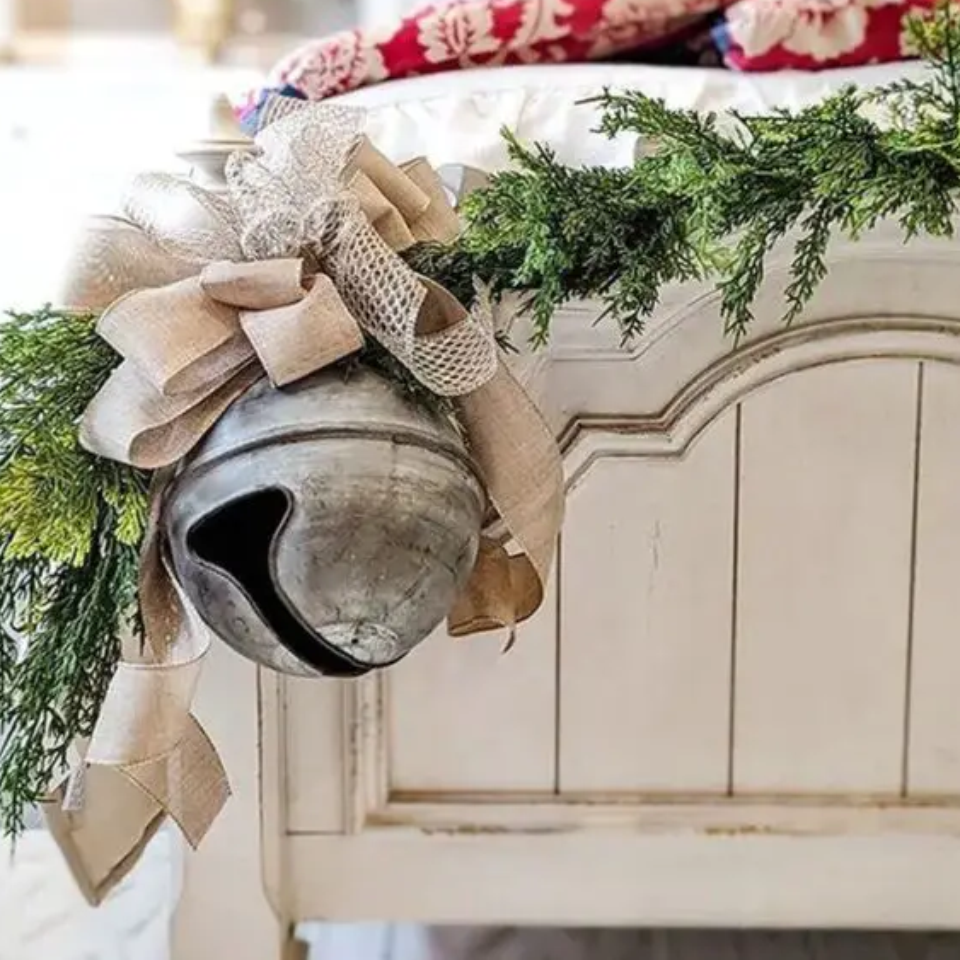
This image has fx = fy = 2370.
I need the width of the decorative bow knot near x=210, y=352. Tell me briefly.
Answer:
Somewhere near 0.38 metres.
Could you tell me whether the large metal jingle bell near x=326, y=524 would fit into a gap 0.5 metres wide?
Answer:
yes
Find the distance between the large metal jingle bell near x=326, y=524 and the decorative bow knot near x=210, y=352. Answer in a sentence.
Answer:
It comes to 0.15 metres.
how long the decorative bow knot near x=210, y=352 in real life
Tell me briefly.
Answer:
Looks like 0.58 metres.
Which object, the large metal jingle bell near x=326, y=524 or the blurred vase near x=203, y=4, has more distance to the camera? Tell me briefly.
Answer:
The blurred vase, I'd say.
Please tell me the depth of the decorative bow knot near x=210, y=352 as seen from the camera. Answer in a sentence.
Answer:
That's 1.62 metres.
